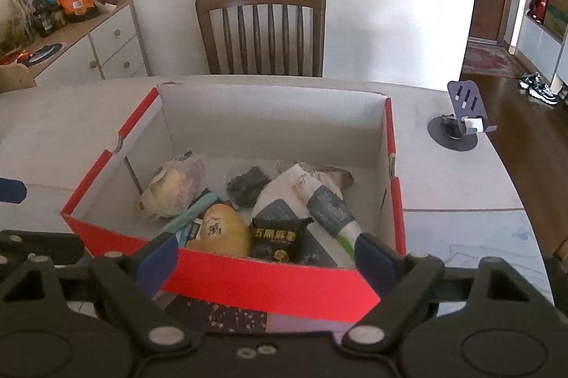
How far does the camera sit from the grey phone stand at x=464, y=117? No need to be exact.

40 cm

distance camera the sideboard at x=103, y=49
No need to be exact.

101 cm

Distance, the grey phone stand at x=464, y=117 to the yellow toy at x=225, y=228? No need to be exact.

35 cm

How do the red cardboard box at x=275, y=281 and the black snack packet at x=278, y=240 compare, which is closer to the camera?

the red cardboard box

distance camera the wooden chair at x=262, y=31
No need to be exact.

118 cm

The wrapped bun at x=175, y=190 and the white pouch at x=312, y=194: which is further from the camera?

the wrapped bun

